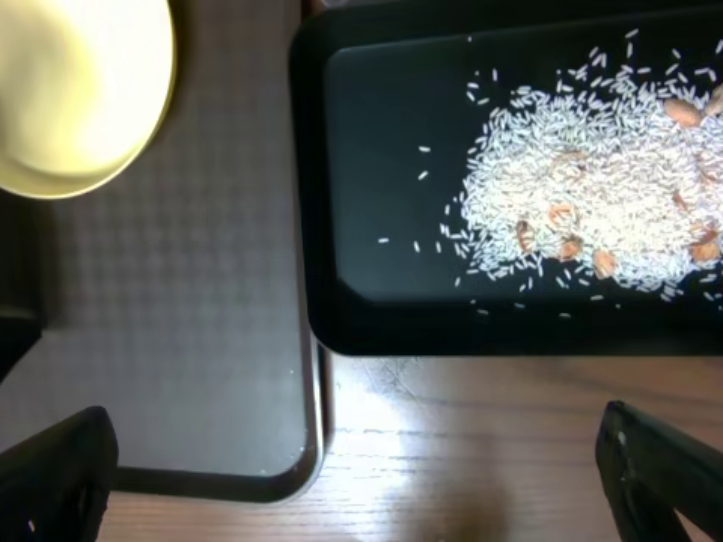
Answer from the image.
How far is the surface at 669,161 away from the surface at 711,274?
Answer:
6.8 centimeters
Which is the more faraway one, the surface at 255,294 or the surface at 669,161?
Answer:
the surface at 255,294
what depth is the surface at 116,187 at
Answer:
32.1 centimeters
